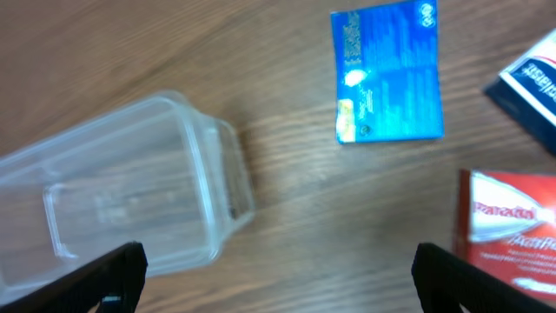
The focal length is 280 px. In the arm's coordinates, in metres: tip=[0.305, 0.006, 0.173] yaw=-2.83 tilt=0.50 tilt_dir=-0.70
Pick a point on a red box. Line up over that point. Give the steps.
Red box: pixel (505, 243)
Spot straight below the gripper: (329, 189)
Error right in the image ≈ 0.129 m
Error up in the image ≈ -0.029 m
Image right, in the arm's axes = (cos(yaw), sin(yaw)) = (cos(-2.83), sin(-2.83)) = (-0.952, -0.307)
Image up, in the arm's axes = (-sin(yaw), cos(yaw)) = (0.307, -0.952)
Move = error right · image right + error up · image up = 0.129 · (-0.952, -0.307) + (-0.029) · (0.307, -0.952) = (-0.132, -0.012) m
Target = tip + move = (0.305, 0.006) + (-0.132, -0.012) = (0.173, -0.006) m
Length of the move = √((-0.132)² + (-0.012)²) = 0.133 m
Already lined up (within 0.02 m)? 0.133 ≥ 0.02, so no
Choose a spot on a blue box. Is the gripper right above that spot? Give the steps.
Blue box: pixel (385, 35)
Spot straight below the gripper: (329, 189)
Error right in the image ≈ 0.047 m
Error up in the image ≈ 0.132 m
Image right, in the arm's axes = (cos(yaw), sin(yaw)) = (cos(-2.83), sin(-2.83)) = (-0.952, -0.307)
Image up, in the arm's axes = (-sin(yaw), cos(yaw)) = (0.307, -0.952)
Move = error right · image right + error up · image up = 0.047 · (-0.952, -0.307) + 0.132 · (0.307, -0.952) = (-0.004, -0.140) m
Target = tip + move = (0.305, 0.006) + (-0.004, -0.140) = (0.301, -0.134) m
Length of the move = √((-0.004)² + (-0.140)²) = 0.140 m
Lined up (within 0.02 m)? 0.140 ≥ 0.02, so no
